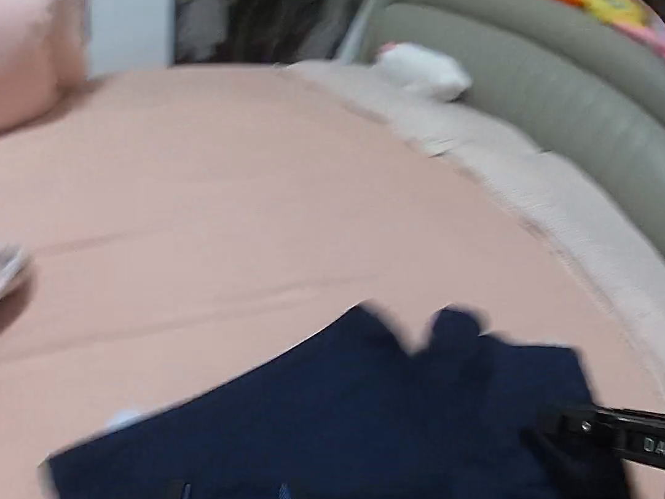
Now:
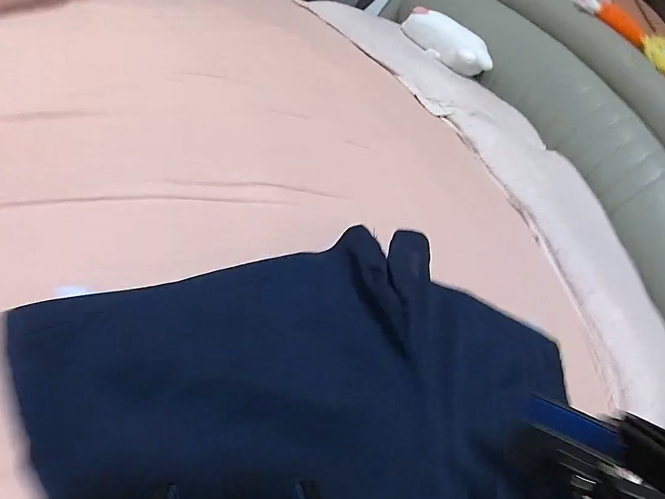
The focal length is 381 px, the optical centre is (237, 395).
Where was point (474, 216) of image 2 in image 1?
[498, 265]
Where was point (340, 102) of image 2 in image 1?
[333, 175]
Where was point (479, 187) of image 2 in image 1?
[494, 226]
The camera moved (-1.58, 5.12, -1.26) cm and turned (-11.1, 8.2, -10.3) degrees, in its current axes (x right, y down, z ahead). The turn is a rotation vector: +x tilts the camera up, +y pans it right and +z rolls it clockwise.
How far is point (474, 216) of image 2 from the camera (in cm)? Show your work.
Same point in image 1: (498, 265)
Lens distortion: too large to triangulate
Estimated depth ≈ 31.9 cm
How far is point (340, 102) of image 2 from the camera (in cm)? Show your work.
Same point in image 1: (333, 175)
Lens distortion: too large to triangulate
Estimated depth ≈ 32.4 cm
